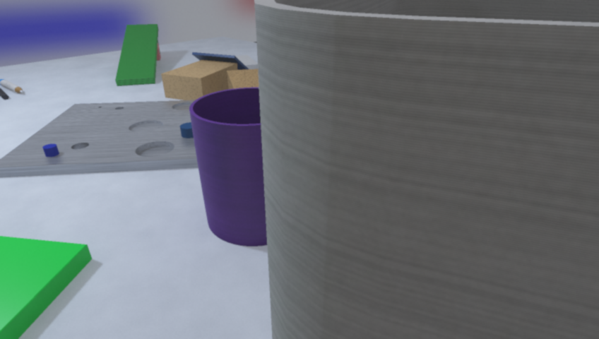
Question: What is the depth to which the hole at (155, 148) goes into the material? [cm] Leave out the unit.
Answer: 0.6

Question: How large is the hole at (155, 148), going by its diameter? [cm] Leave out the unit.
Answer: 4.0

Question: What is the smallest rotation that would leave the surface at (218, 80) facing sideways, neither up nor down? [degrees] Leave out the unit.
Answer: 0

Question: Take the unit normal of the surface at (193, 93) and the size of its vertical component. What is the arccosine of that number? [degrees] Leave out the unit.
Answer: 90

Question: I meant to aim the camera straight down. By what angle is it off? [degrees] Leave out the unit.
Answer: 62

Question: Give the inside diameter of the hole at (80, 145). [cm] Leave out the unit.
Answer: 1.8

